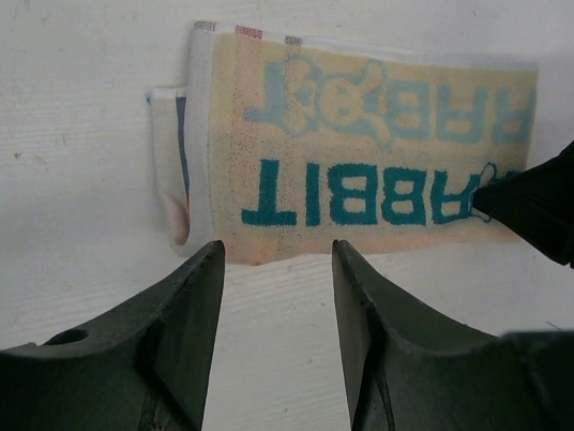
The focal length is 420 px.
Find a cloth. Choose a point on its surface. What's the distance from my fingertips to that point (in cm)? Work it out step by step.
Where the fingertips would meet: pixel (279, 246), depth ≈ 14.8 cm
Cloth: pixel (297, 144), depth ≈ 27.2 cm
Forward = object depth - fingertip depth = 27.2 - 14.8 = 12.4 cm
Right of the fingertips ≈ 0.5 cm
Down from the fingertips ≈ -4.6 cm
Total distance = √(forward² + right² + down²) = √(12.4² + 0.5² + (-4.6)²) = 13.2 cm
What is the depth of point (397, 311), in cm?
8.5
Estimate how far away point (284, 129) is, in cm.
27.2
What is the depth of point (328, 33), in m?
0.282
